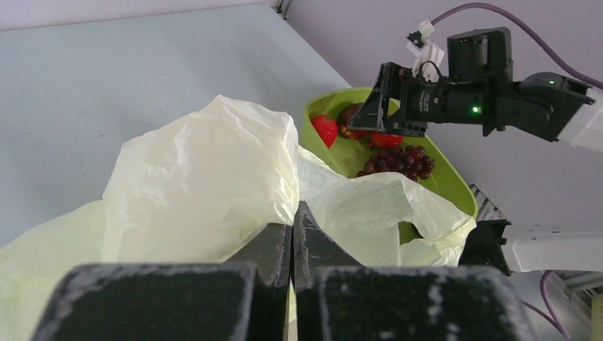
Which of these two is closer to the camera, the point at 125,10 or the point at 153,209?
the point at 153,209

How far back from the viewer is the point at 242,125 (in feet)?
0.52

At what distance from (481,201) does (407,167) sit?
282 millimetres

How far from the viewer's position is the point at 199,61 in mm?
662

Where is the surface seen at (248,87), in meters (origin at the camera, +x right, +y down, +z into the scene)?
(-0.112, -0.176, 0.681)

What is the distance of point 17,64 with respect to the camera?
491mm

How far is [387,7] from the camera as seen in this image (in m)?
0.78

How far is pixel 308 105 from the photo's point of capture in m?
0.60

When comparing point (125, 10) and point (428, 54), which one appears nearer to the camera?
point (428, 54)

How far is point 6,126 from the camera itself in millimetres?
435

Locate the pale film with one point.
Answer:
(202, 167)

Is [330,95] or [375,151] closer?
[330,95]

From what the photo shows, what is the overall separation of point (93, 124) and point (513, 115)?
584 mm

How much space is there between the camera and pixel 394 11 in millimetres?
771

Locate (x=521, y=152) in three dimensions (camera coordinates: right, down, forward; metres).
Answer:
(0.493, -0.040, 0.727)

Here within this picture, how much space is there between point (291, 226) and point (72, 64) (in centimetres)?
60.0

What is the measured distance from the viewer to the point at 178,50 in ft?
2.14

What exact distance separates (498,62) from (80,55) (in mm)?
642
